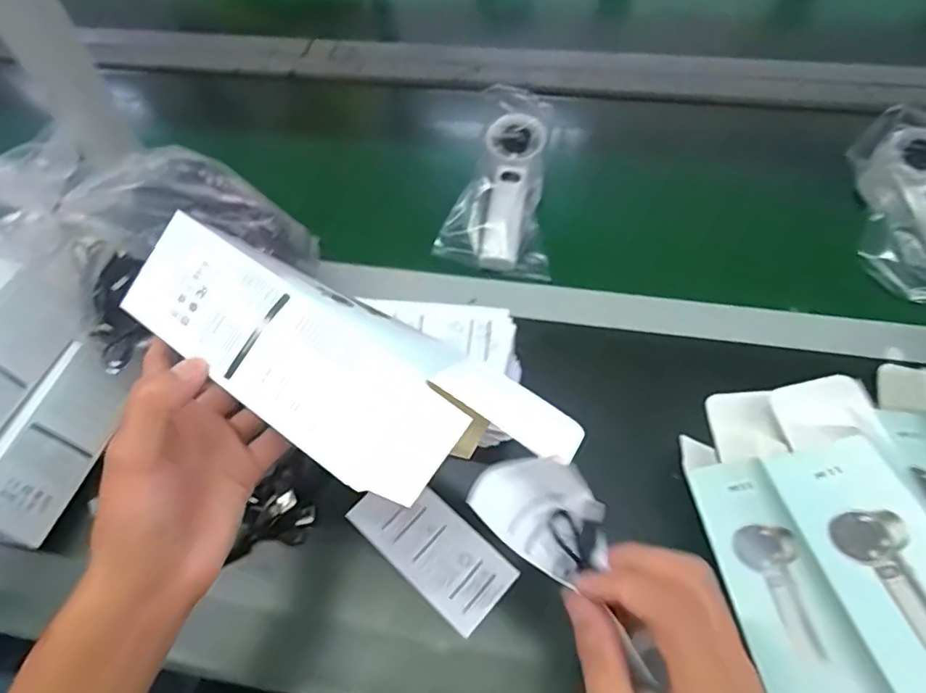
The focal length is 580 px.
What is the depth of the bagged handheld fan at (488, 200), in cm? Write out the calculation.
Edges: (544, 98), (483, 271)
Physical size ≈ 17.5 cm
Size in pixels = sqrt((544 - 483)^2 + (271 - 98)^2) = 183 px
Distance from the camera = focal length * physical size / size in pixels = 580 * 17.5 / 183 = 55.5 cm
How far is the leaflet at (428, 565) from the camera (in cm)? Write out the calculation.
Edges: (367, 493), (488, 614)
Physical size ≈ 12.0 cm
Size in pixels = sqrt((488 - 367)^2 + (614 - 493)^2) = 171 px
Distance from the camera = focal length * physical size / size in pixels = 580 * 12.0 / 171 = 40.7 cm
